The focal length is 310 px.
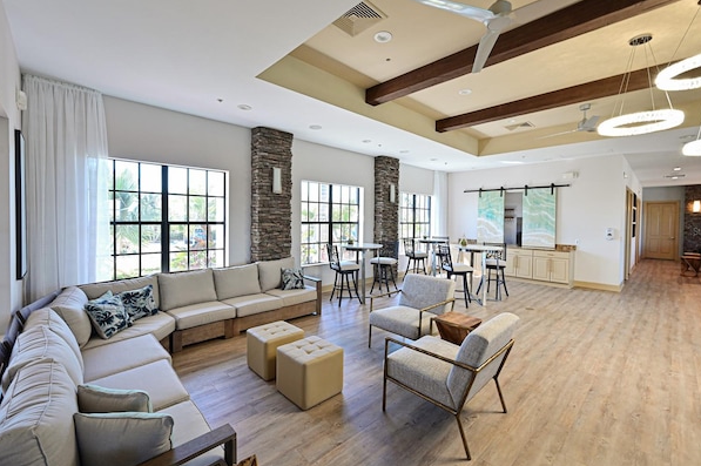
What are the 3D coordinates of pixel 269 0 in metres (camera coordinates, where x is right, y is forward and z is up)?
(-0.54, 2.11, 1.57)

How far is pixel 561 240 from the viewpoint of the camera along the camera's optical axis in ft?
24.5

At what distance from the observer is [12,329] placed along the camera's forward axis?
2.39 meters

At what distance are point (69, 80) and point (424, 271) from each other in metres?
7.04

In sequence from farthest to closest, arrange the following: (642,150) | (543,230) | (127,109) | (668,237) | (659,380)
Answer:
1. (668,237)
2. (543,230)
3. (642,150)
4. (127,109)
5. (659,380)

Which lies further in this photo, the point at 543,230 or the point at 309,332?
the point at 543,230

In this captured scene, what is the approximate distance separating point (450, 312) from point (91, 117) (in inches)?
187

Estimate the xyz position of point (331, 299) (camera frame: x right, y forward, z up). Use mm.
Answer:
(-344, 6002, -1286)

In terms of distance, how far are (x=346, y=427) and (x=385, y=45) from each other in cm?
359

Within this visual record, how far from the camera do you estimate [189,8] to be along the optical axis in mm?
2208

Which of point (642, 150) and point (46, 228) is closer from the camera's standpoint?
point (46, 228)

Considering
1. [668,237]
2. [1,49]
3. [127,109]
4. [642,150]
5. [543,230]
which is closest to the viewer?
[1,49]

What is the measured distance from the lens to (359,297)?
5949mm

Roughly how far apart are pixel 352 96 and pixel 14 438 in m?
4.22

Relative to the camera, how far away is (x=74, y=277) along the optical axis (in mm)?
3670

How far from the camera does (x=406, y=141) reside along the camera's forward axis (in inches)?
230

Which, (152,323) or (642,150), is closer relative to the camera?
(152,323)

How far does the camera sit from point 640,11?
7.57ft

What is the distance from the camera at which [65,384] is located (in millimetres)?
1511

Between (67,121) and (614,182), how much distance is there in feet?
31.2

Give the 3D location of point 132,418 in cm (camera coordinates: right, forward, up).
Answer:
(-94, 137, -80)

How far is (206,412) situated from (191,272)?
2.20 metres

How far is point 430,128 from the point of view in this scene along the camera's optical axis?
5695 millimetres
